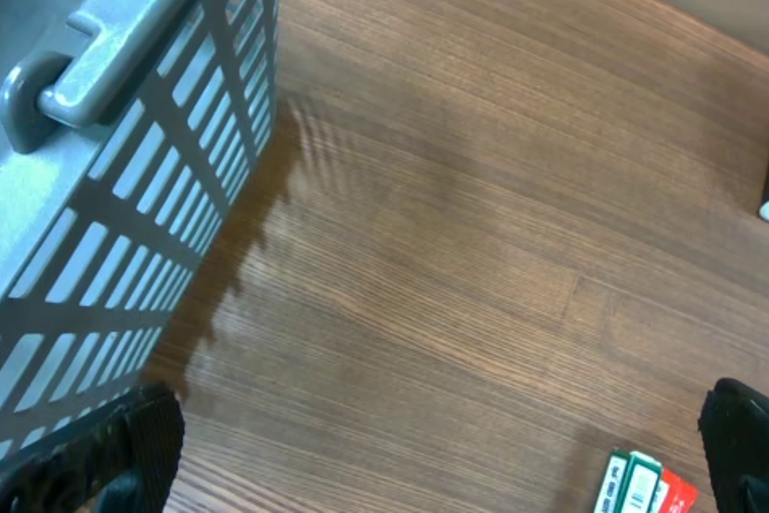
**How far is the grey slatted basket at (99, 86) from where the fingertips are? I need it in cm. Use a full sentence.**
From the end effector fingertips to the grey slatted basket at (99, 86) it is 9.2 centimetres.

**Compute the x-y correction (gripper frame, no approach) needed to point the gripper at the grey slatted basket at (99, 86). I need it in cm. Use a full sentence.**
Aligning the claw with the grey slatted basket at (99, 86) in the tool frame takes 6.9 centimetres left and 5.1 centimetres up.

